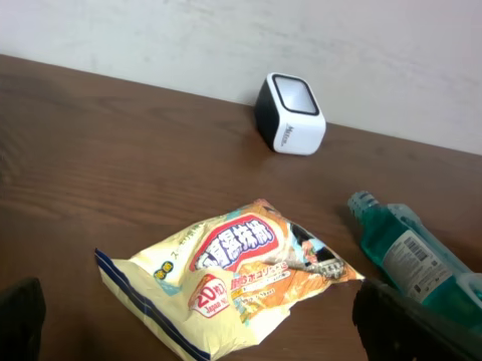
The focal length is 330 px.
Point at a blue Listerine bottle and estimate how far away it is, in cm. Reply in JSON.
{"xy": [430, 275], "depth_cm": 30.4}
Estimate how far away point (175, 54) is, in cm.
56.1
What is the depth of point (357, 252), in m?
0.383
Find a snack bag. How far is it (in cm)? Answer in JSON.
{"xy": [205, 305], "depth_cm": 22.7}
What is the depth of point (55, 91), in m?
0.478
